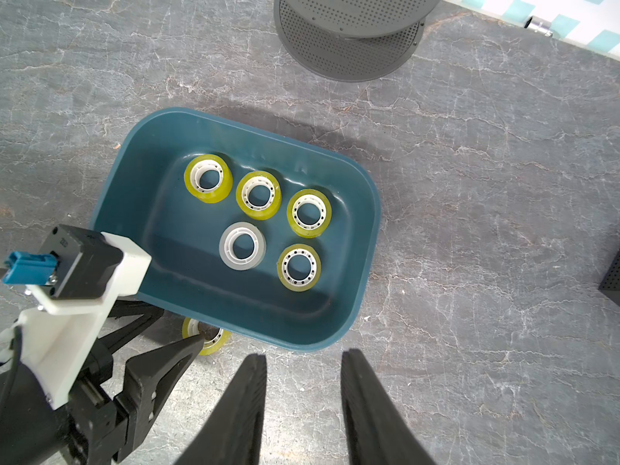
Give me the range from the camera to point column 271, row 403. ~0.267m
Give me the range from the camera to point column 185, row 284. ~0.273m
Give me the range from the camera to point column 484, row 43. ~0.337m
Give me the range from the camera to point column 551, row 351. ~0.283m
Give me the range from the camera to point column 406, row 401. ~0.272m
